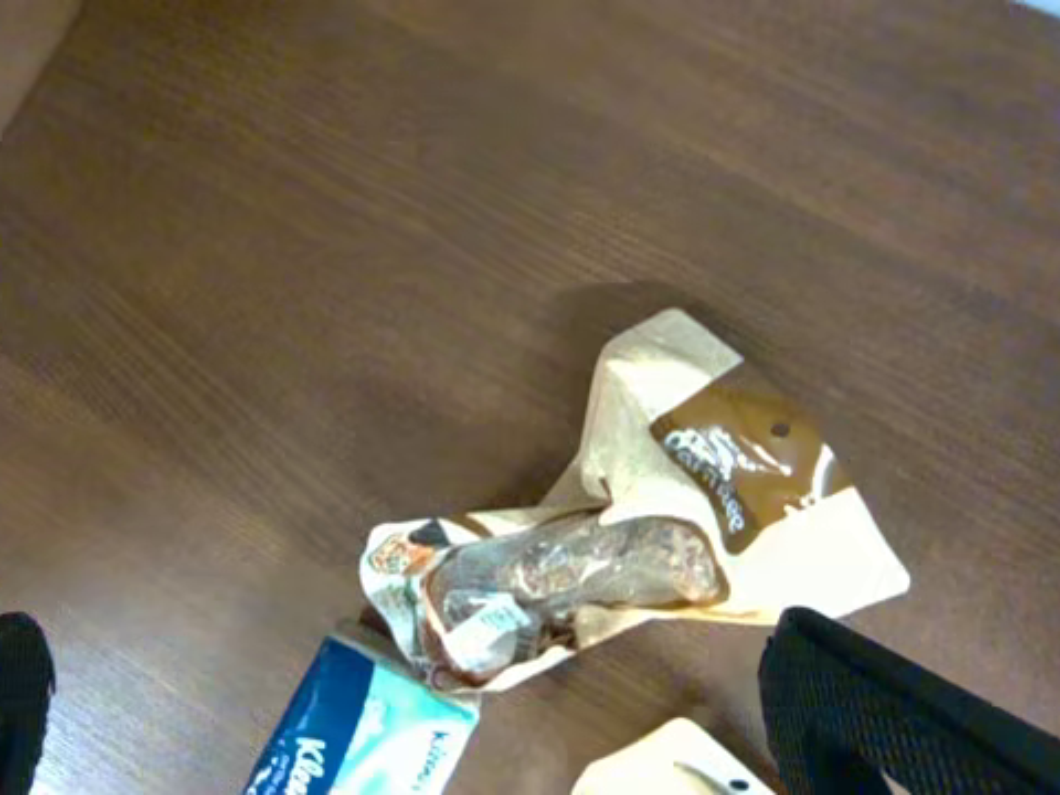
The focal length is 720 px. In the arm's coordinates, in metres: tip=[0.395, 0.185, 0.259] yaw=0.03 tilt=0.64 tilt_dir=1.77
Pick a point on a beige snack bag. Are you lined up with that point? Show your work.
Beige snack bag: at (698, 522)
Where the gripper would land if lowered vertically: (488, 566)
Gap right in the image ≈ 0.089 m
Gap up in the image ≈ 0.019 m
Image right, in the arm's axes = (cos(yaw), sin(yaw)) = (cos(0.03), sin(0.03)) = (1.000, 0.030)
Image up, in the arm's axes = (-sin(yaw), cos(yaw)) = (-0.030, 1.000)
Move = gap right × image right + gap up × image up = 0.089 × (1.000, 0.030) + 0.019 × (-0.030, 1.000) = (0.088, 0.022) m
Goal = tip + move = (0.395, 0.185) + (0.088, 0.022) = (0.483, 0.207) m
Distance to move = √(0.088² + 0.022²) = 0.091 m
Lined up (within 0.02 m)? 0.091 ≥ 0.02, so no
